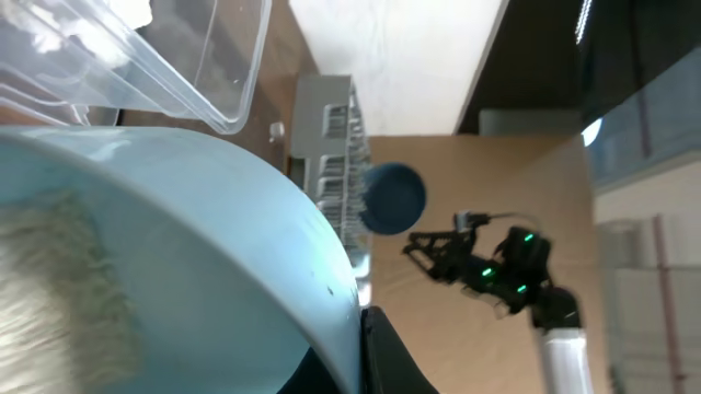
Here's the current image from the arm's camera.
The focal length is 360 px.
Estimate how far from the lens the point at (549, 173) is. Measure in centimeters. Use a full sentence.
The range from the camera to the point at (549, 173) is 111.4 centimeters.

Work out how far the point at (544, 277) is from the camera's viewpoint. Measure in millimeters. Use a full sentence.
The point at (544, 277) appears at a camera distance of 561 millimeters.

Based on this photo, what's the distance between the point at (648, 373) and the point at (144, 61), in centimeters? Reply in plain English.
Straight-line distance, the point at (648, 373) to the point at (144, 61): 311.1 centimeters.

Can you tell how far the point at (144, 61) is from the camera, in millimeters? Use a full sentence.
In this image, the depth of the point at (144, 61) is roughly 133 millimeters.

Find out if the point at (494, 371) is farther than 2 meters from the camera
Nope

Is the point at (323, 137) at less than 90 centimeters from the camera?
Yep

